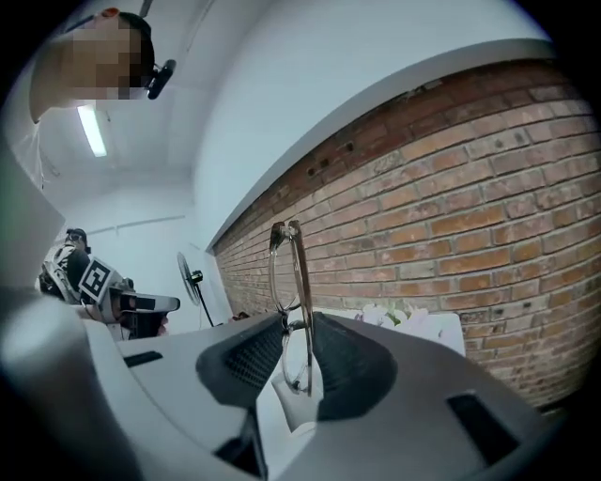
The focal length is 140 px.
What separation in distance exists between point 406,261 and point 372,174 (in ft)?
0.987

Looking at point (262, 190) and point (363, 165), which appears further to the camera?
point (262, 190)

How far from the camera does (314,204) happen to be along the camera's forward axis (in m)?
0.601

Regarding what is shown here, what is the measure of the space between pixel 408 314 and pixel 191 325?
2916 millimetres

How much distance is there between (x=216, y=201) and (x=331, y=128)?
115.8 cm

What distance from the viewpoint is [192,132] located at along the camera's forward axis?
1.499 meters

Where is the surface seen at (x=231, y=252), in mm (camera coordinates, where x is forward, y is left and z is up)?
(1532, 791, -111)

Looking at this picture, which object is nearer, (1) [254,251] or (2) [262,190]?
(2) [262,190]

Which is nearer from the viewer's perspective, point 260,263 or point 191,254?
point 260,263

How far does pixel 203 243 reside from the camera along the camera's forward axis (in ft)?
6.865

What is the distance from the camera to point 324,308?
0.660m

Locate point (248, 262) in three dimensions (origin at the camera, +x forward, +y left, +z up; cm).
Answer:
(122.3, 46.6, -18.0)

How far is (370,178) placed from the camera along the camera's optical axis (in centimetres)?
41.7

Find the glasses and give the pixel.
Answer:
(302, 283)

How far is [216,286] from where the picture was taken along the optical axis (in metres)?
2.284

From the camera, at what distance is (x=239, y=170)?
74.3 cm

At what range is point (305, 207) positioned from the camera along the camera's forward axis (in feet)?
2.095

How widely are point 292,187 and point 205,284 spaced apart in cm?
243.6
